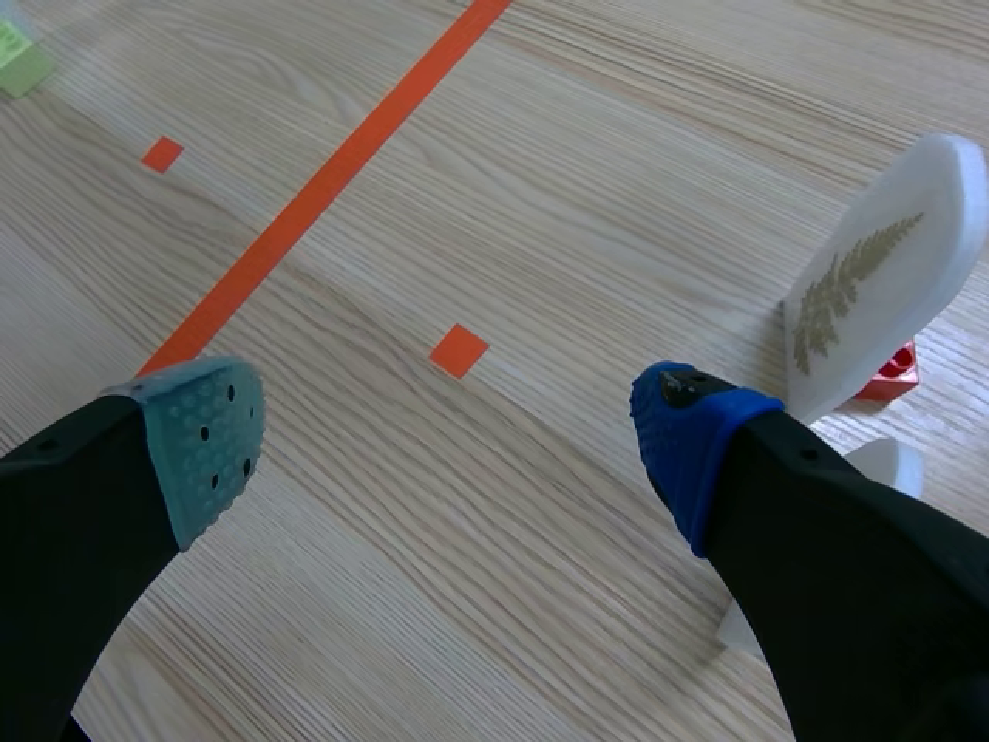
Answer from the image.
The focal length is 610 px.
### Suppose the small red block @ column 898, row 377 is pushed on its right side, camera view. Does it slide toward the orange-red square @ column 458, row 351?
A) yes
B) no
A

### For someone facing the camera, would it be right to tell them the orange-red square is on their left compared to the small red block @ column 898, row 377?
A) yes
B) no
B

